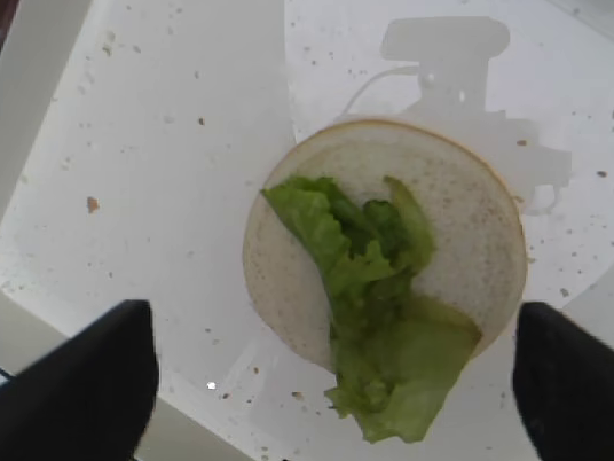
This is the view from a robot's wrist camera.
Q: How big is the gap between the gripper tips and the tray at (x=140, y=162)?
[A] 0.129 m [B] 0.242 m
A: A
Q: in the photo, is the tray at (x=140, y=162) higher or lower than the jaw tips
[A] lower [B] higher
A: B
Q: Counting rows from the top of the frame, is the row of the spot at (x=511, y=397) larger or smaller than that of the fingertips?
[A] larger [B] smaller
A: A
